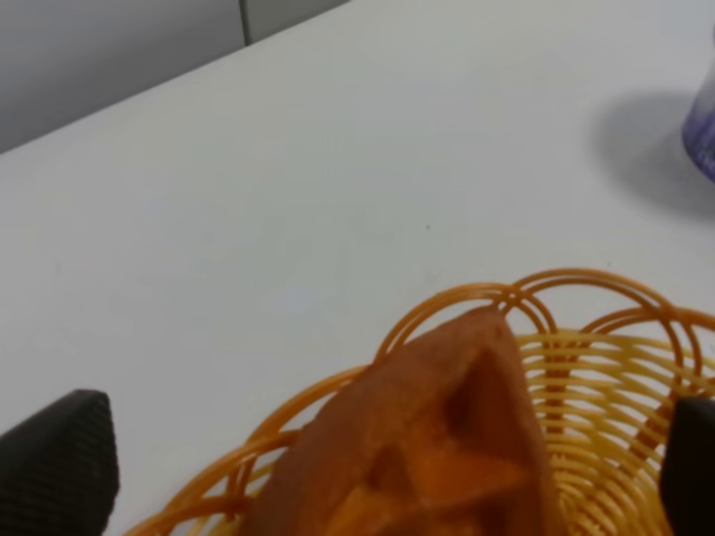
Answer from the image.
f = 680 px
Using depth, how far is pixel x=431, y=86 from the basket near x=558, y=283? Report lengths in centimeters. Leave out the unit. 12.0
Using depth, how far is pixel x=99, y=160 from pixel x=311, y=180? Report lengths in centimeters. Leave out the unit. 8.7
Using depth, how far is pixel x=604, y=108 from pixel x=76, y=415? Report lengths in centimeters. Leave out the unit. 27.1
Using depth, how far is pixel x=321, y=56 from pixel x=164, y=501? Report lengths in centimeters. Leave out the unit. 21.8
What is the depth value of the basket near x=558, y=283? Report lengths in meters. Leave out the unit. 0.246
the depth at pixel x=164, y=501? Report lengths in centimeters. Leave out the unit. 19.5
